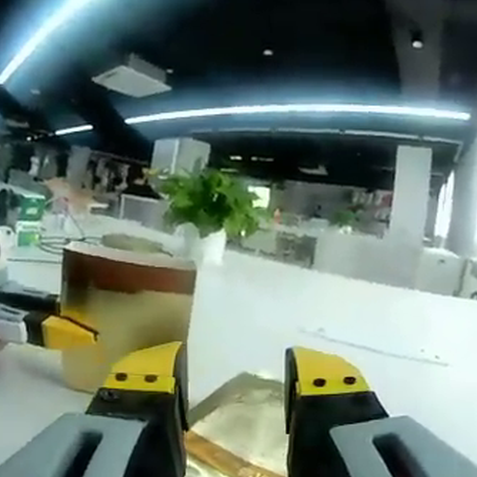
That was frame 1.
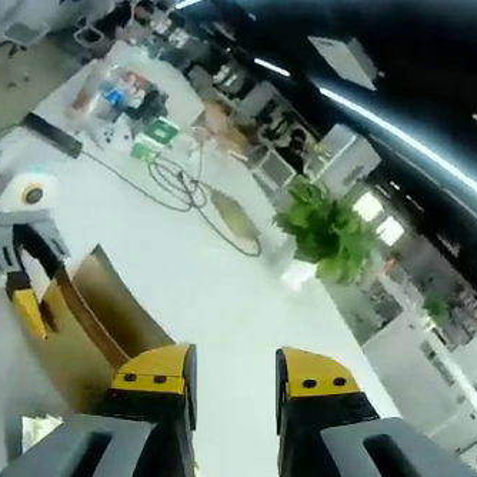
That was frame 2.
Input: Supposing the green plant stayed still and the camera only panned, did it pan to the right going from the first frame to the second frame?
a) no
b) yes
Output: a
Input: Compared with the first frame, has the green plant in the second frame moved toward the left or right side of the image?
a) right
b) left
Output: a
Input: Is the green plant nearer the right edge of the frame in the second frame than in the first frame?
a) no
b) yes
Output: b
